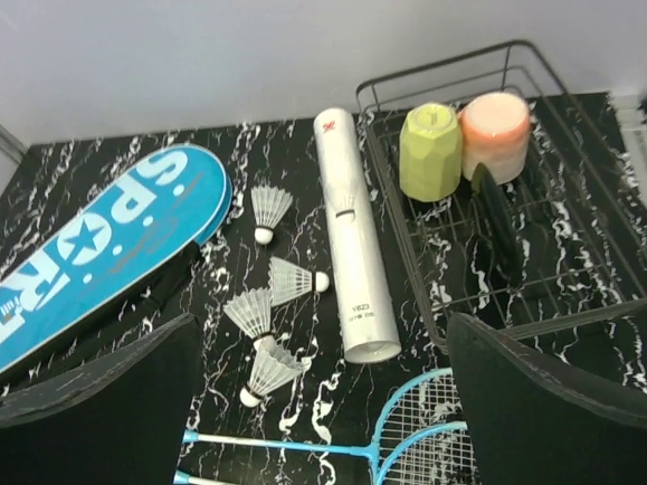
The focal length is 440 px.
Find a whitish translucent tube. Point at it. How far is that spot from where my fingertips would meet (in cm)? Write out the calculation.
Where the fingertips would meet: pixel (322, 325), depth ≈ 14.9 cm
Whitish translucent tube: pixel (371, 341), depth ≈ 47.9 cm
Forward = object depth - fingertip depth = 47.9 - 14.9 = 33.0 cm
Right of the fingertips ≈ 5.0 cm
Down from the fingertips ≈ 6.0 cm
Distance = √(forward² + right² + down²) = √(33.0² + 5.0² + 6.0²) = 33.9 cm
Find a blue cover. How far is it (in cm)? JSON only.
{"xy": [170, 202], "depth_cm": 71.6}
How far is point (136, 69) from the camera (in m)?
0.73
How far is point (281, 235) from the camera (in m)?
0.66
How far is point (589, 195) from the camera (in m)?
0.58
